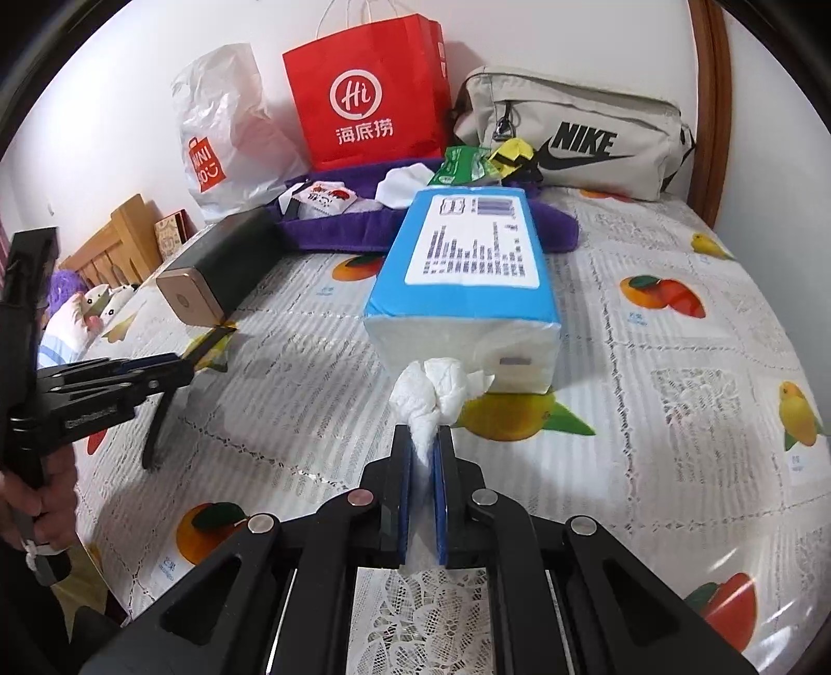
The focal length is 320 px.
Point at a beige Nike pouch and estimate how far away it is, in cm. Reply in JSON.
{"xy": [627, 144], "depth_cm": 29.6}
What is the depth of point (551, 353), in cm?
13.8
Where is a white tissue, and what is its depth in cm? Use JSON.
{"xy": [428, 397], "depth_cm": 12.8}
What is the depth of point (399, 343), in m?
0.150
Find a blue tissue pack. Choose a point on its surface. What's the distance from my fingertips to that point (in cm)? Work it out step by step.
Where the fingertips would meet: at (424, 441), depth ≈ 12.9 cm
Blue tissue pack: at (463, 286), depth ≈ 14.2 cm
Ahead = object depth - fingertip depth = 14.2 - 12.9 = 1.3 cm
Right of the fingertips ≈ 1.7 cm
Down from the fingertips ≈ -6.7 cm
Straight-line distance = √(ahead² + right² + down²) = √(1.3² + 1.7² + (-6.7)²) = 7.0 cm
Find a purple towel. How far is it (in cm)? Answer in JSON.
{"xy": [370, 230], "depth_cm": 27.2}
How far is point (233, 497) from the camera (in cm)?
14.1
